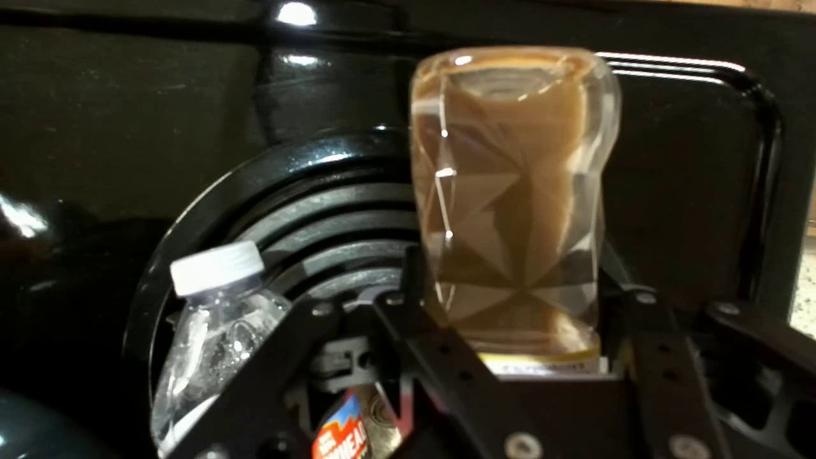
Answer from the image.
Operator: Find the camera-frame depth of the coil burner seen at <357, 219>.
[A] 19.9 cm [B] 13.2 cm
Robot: A
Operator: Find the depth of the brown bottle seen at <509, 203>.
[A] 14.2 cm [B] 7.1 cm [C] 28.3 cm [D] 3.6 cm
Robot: A
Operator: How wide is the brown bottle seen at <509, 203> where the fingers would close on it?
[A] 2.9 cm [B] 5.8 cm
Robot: B
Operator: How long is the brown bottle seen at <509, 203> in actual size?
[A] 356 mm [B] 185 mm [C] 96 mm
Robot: C
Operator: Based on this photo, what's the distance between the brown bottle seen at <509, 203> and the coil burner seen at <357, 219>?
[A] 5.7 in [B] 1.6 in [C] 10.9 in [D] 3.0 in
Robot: D
